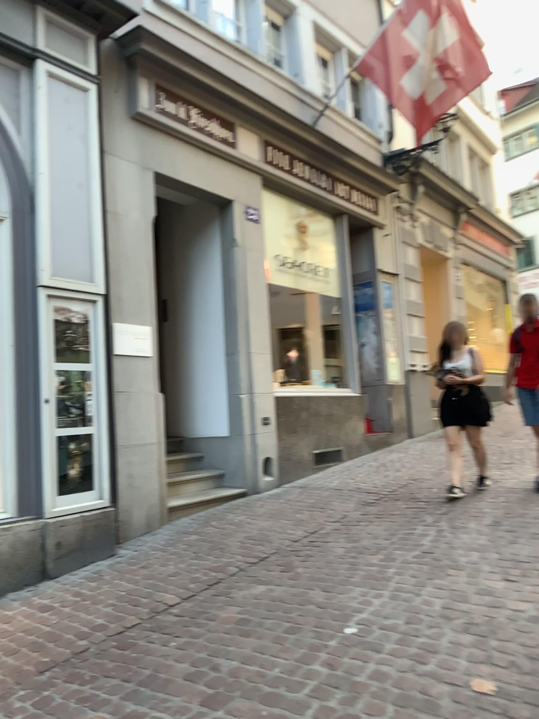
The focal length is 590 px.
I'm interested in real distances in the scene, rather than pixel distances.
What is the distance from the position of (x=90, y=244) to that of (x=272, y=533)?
2628 millimetres

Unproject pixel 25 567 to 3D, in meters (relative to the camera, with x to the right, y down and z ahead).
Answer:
(-1.59, 1.41, 3.89)

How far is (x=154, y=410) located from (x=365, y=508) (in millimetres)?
1917

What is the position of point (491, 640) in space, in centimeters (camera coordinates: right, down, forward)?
(94, 122, 251)

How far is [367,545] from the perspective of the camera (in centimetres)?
393

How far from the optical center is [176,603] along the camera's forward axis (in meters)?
3.30

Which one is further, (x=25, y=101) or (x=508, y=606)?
(x=25, y=101)

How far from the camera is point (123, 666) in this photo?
2.65 meters

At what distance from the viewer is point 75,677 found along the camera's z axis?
2.60 m

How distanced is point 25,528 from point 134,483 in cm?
109

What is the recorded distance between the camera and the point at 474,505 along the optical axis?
4496mm

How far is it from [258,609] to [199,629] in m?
0.33

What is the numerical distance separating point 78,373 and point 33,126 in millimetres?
1830

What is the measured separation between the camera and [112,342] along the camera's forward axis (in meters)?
4.84

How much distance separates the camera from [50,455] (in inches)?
162

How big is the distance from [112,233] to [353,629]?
3.52 meters

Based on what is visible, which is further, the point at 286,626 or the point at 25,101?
the point at 25,101

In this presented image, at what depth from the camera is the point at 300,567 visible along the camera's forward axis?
3.66 meters

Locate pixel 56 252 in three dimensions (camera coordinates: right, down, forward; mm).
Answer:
(-1566, -730, 4387)

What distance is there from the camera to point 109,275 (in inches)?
190
